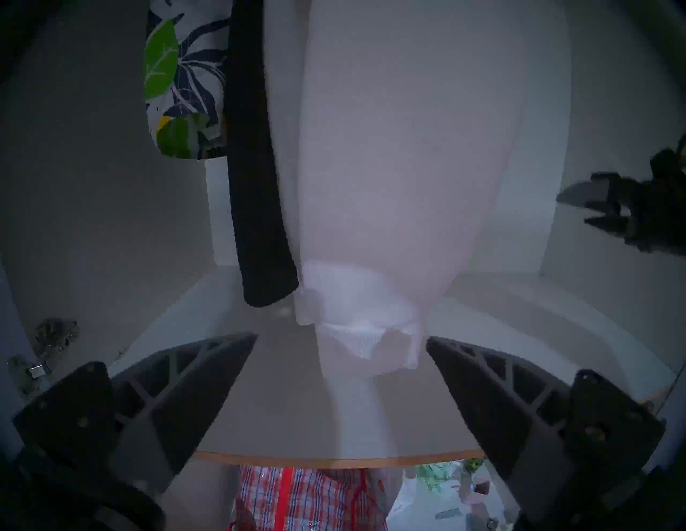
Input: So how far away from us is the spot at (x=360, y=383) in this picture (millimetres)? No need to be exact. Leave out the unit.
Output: 272
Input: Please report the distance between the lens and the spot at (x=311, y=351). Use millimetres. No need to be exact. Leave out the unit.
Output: 324
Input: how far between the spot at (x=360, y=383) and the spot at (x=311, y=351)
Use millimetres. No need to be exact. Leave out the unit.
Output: 80
